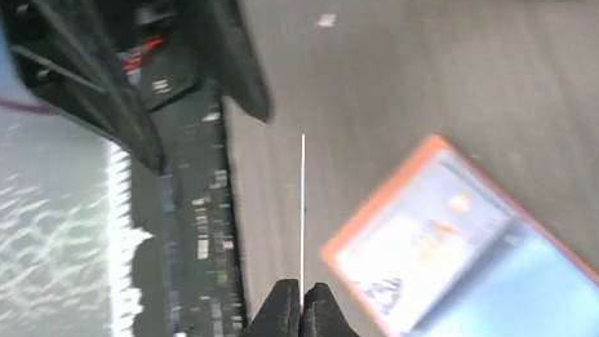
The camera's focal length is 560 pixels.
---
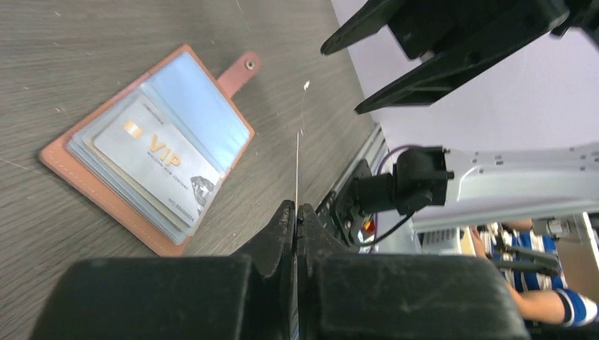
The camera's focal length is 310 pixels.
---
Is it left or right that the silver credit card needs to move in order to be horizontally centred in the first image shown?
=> left
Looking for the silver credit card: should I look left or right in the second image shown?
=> left
